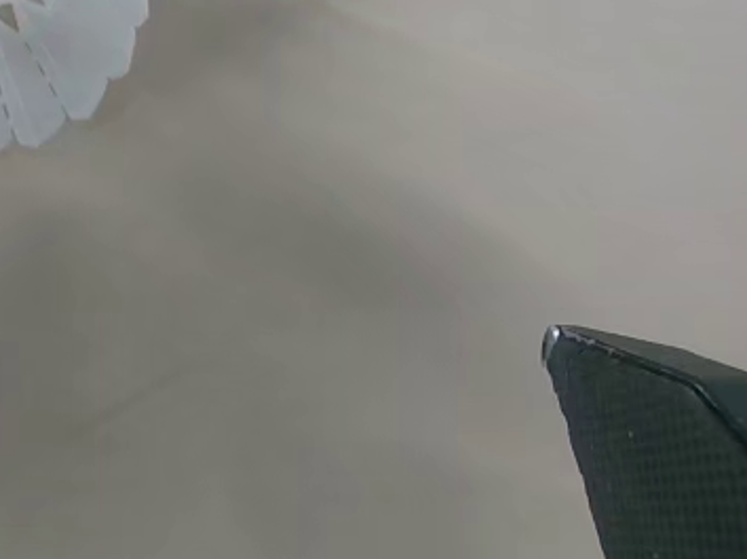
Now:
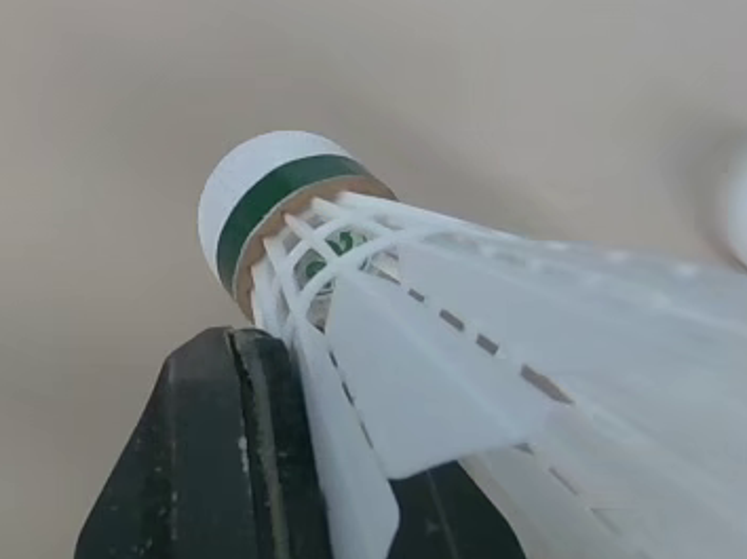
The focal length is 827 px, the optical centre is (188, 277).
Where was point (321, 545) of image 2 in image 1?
on the gripper
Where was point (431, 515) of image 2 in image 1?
on the gripper
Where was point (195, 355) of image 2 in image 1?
on the gripper
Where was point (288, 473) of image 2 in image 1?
on the gripper
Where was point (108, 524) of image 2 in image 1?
on the gripper
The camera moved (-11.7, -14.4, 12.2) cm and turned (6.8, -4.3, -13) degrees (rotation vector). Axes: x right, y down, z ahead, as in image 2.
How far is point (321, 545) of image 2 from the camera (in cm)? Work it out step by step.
In image 1: it moves with the camera, so can't triangulate
Depth ~ 6.1 cm
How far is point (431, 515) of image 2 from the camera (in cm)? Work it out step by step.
In image 1: it moves with the camera, so can't triangulate
Depth ~ 6.3 cm
